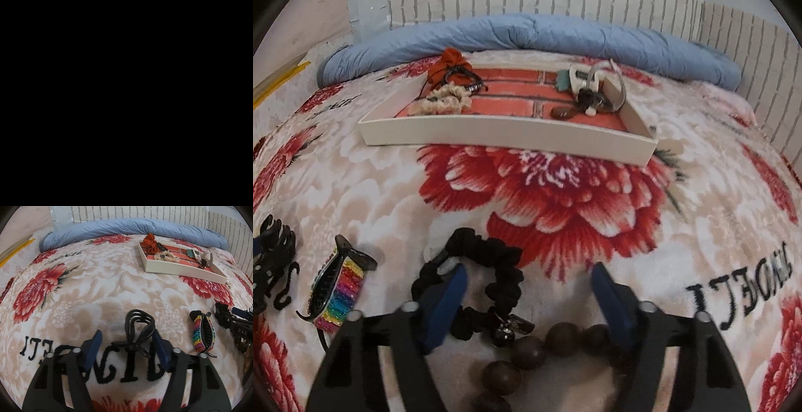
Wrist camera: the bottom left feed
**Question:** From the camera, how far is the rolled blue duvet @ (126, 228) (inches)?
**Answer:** That's 21.8 inches.

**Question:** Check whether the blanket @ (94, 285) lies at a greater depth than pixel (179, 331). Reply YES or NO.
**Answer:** YES

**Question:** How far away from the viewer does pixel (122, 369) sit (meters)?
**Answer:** Around 0.101 meters.

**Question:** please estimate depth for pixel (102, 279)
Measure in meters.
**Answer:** Pixel (102, 279) sits about 0.209 meters away.

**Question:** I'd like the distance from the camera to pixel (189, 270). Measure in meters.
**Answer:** About 0.206 meters from the camera.

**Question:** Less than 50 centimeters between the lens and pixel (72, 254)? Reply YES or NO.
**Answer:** YES

